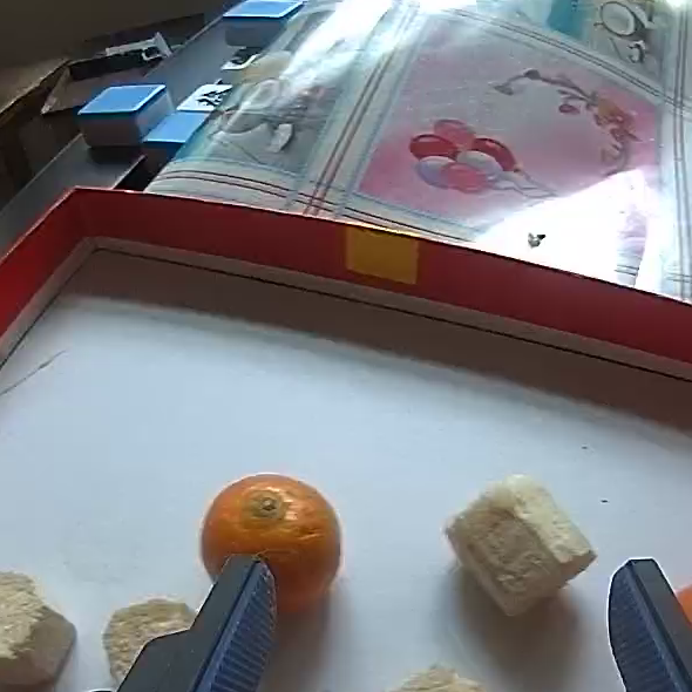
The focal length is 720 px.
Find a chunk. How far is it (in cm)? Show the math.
Position in the image: (509, 538)
Opposite edges: (478, 496), (556, 590)
Size in the image = sqrt((556 - 478)**2 + (590 - 496)**2) = 122 px
Actual size ~ 2.8 cm
Depth = focal length * actual size / size in the image = 720 * 2.8 / 122 = 16.5 cm
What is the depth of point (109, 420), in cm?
20.6
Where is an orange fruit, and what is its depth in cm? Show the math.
Position in the image: (275, 517)
Opposite edges: (210, 504), (338, 568)
Size in the image = sqrt((338 - 210)**2 + (568 - 504)**2) = 143 px
Actual size ~ 3.2 cm
Depth = focal length * actual size / size in the image = 720 * 3.2 / 143 = 16.1 cm
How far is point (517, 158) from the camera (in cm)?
30.5
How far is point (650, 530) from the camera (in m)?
0.189
